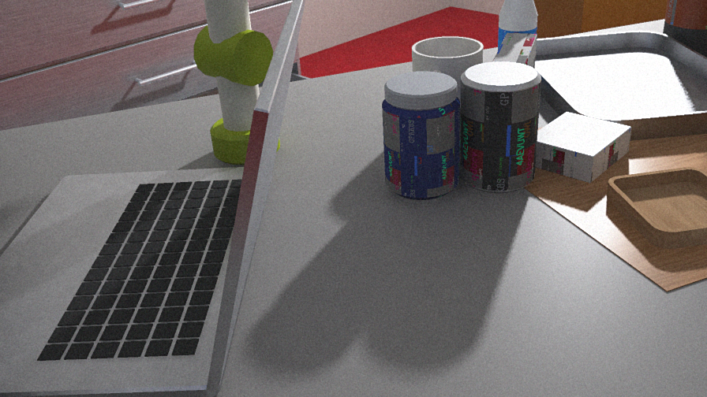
the tray at (626,81)–the can at (499,126) distance = 14 inches.
depth to the tray at (626,81) = 36 inches.
the can at (499,126) depth value = 26 inches.
distant one of point (149,183), the laptop at (140,270) = Point (149,183).
point (552,46) z-depth = 41 inches.
camera-to-jar at (421,135) distance = 26 inches.
sensor-to-point (118,123) distance = 36 inches.
